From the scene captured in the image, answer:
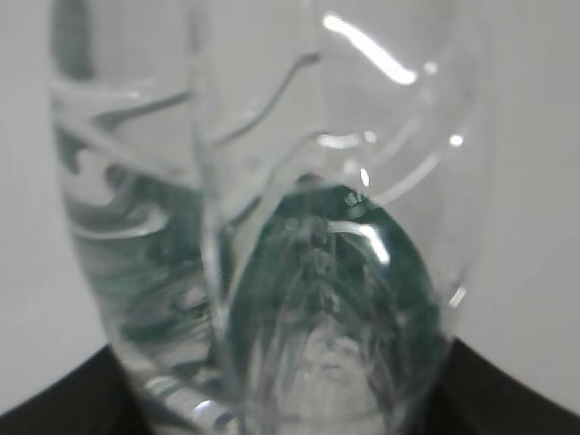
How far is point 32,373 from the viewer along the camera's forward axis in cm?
26.5

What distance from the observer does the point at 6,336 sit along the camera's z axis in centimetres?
24.6

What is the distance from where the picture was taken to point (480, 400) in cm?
7.2

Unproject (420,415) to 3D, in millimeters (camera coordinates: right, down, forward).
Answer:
(22, 34, 85)

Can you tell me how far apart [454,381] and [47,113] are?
0.247 m

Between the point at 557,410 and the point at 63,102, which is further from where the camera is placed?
the point at 63,102

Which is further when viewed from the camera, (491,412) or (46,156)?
(46,156)

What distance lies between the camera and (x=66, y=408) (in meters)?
0.069

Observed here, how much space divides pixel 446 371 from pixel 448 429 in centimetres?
1.1

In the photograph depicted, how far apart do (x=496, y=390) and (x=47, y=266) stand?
0.825 ft

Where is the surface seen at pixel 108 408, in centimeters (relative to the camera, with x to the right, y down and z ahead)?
(-2.5, 2.7, 6.9)

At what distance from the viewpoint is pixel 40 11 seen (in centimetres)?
24.1

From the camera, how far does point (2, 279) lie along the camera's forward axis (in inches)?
9.44

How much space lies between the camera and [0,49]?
0.733 feet

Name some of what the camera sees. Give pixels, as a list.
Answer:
- bottle (291, 205)

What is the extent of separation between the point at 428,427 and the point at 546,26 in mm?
312

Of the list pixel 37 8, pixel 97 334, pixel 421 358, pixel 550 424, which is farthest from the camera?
pixel 97 334

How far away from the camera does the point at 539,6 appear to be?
31.1cm
